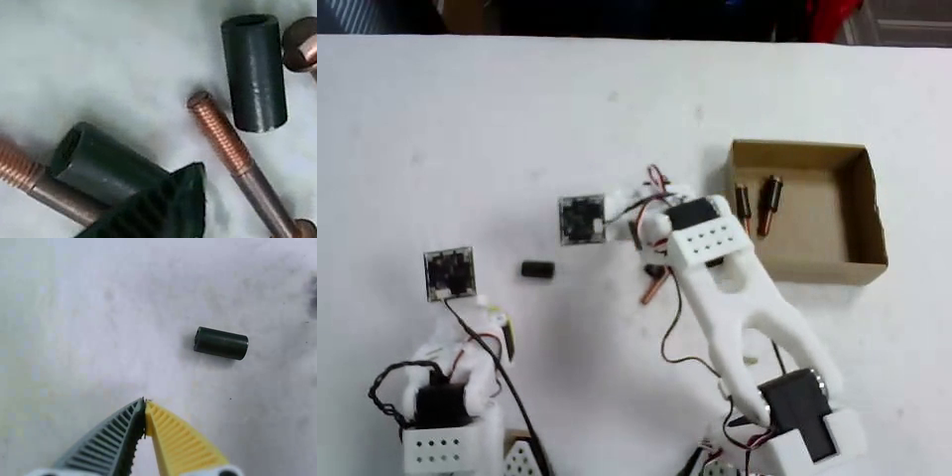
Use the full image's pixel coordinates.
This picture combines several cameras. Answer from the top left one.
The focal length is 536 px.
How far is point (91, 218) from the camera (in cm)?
15.5
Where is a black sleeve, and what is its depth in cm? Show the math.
Pixel: (253, 73)
Endpoints: (248, 14), (260, 132)
Apparent span = √((260 - 248)² + (132 - 14)²) = 119 px
True span ≈ 3.6 cm
Distance from the camera = focal length × true span / apparent span = 536 × 3.6 / 119 = 16.2 cm
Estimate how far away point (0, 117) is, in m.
0.147
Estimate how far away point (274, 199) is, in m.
0.180
